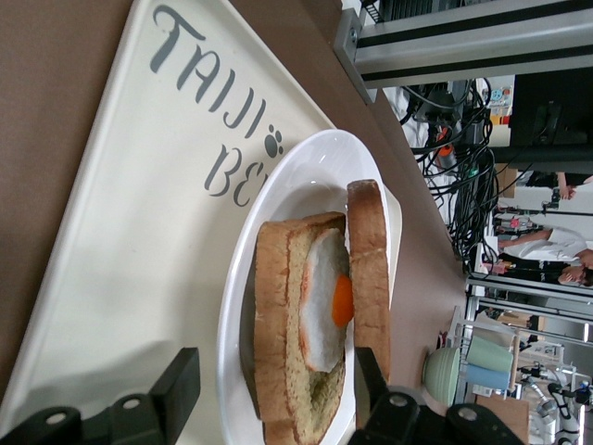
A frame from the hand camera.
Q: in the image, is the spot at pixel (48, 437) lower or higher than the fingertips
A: lower
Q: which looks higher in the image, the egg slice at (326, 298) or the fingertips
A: the egg slice at (326, 298)
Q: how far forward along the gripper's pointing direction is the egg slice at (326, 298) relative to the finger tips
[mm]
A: 42 mm
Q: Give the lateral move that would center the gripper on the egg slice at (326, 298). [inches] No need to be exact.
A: 1 in to the right
